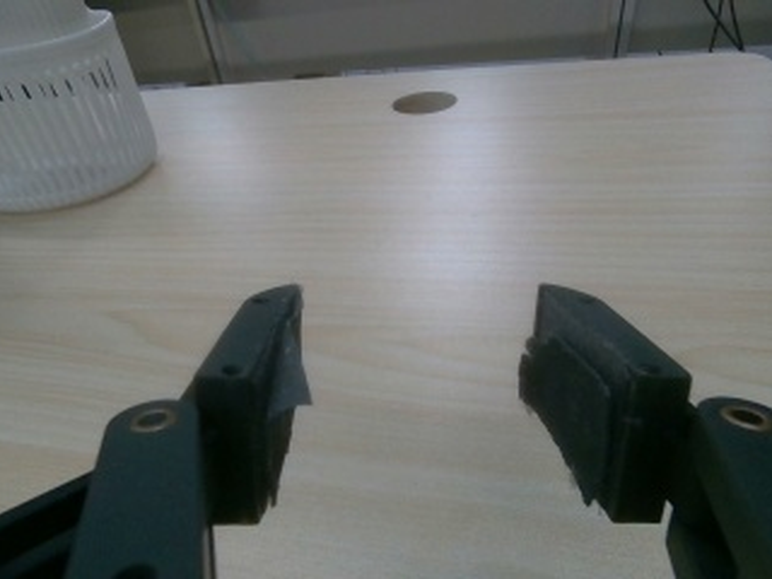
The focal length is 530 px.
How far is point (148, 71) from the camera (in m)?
1.736
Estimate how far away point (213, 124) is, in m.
0.432
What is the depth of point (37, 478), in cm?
17.4
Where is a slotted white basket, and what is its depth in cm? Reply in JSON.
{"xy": [15, 114], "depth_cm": 29.9}
